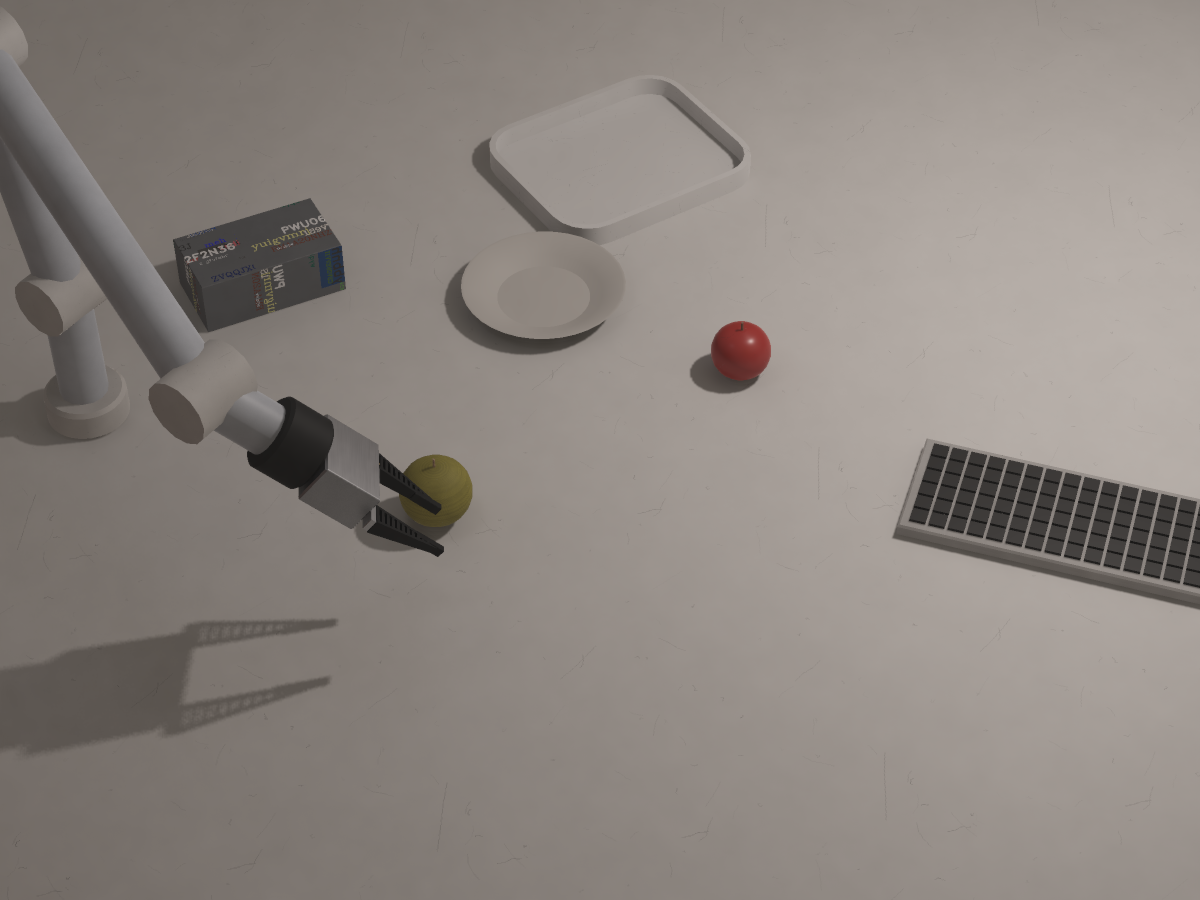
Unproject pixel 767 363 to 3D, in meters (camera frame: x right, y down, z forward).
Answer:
(0.173, -0.090, 2.494)

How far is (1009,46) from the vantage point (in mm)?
2939

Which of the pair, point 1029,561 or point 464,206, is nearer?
point 1029,561

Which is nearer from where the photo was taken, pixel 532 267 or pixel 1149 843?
pixel 1149 843

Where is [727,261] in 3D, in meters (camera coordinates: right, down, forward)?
(0.140, -0.207, 2.649)

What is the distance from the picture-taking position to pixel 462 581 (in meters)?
2.310

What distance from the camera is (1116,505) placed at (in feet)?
7.752

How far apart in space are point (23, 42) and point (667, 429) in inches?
29.07

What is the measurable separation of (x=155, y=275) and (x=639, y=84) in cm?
90.3

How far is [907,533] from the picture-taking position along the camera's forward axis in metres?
2.347

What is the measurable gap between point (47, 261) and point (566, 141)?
0.714 metres

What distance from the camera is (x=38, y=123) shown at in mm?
2152

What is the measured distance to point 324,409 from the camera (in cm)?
248.1

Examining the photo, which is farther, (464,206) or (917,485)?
(464,206)

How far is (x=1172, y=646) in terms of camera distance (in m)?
2.251

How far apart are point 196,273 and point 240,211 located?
0.634ft

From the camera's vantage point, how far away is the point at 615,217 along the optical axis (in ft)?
8.738
